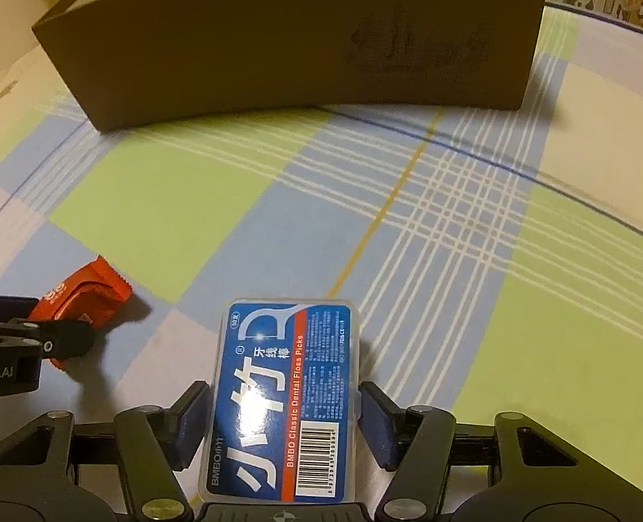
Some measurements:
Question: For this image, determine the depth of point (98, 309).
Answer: 198 mm

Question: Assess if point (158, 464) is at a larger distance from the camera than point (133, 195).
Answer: No

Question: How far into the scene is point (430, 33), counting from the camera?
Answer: 223 mm

